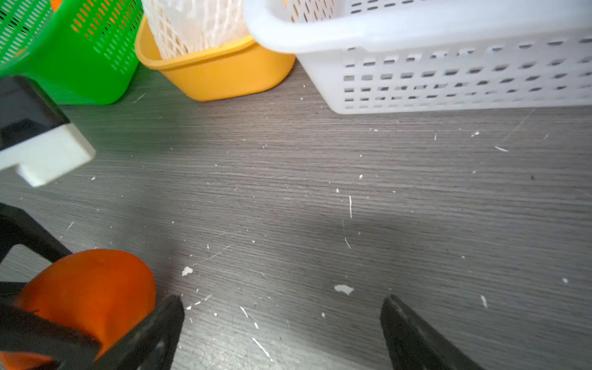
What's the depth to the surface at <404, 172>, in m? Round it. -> 0.16 m.
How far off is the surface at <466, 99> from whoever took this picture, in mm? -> 136 mm.
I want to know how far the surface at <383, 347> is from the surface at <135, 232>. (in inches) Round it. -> 10 in.
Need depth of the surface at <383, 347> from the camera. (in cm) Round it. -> 13 cm.
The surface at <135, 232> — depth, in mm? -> 220 mm.
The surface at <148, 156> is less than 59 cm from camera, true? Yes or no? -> Yes.
